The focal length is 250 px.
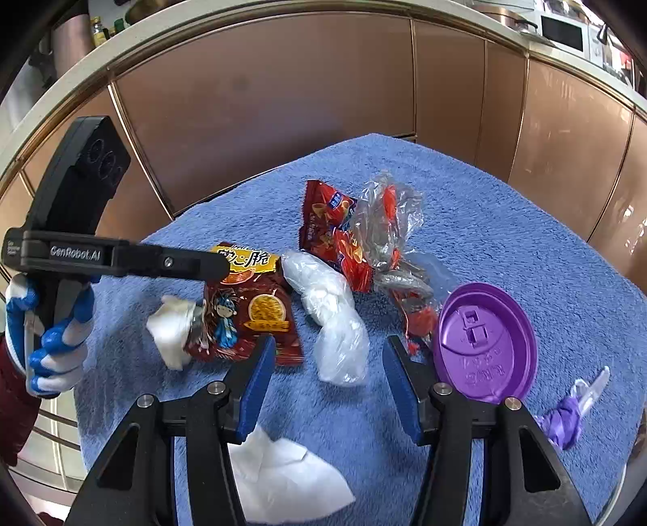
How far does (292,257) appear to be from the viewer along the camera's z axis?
174 mm

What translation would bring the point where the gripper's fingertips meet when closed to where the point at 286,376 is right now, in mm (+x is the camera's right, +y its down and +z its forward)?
(-31, 34, 33)

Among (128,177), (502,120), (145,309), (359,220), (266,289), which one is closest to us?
(359,220)

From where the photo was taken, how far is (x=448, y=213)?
244mm

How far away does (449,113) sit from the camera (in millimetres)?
502

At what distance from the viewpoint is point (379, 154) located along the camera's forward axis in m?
0.350

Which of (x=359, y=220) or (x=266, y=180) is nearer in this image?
(x=359, y=220)

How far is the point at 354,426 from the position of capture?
0.443 ft

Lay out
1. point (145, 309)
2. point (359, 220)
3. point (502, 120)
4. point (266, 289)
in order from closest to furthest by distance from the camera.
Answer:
point (359, 220)
point (266, 289)
point (145, 309)
point (502, 120)

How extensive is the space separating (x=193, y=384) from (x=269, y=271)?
0.111 metres

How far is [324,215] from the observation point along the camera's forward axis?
179 mm

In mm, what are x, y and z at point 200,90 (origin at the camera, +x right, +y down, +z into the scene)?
(-207, -298, 278)

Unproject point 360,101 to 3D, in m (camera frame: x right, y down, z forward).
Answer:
(0.063, -0.350, 0.412)

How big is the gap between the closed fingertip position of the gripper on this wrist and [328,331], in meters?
0.019

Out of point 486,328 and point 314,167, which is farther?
point 314,167

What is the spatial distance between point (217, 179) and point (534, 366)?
51.0 cm

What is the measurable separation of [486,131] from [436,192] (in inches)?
24.47

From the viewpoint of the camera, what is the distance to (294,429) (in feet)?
0.452

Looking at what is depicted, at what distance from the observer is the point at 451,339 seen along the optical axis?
5.51 inches

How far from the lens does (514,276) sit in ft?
0.599

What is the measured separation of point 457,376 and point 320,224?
0.143 meters

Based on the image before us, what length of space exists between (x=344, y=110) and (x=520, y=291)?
43.9 centimetres

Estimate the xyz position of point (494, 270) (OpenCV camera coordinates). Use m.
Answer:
(0.150, -0.005, 0.191)

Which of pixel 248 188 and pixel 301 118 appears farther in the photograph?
pixel 301 118

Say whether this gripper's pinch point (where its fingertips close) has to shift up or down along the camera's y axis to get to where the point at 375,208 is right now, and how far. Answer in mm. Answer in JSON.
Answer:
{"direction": "up", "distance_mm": 75}

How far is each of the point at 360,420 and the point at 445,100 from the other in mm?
691

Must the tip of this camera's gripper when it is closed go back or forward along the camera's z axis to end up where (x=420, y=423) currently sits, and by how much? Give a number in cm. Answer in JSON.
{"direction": "back", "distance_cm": 6.4}
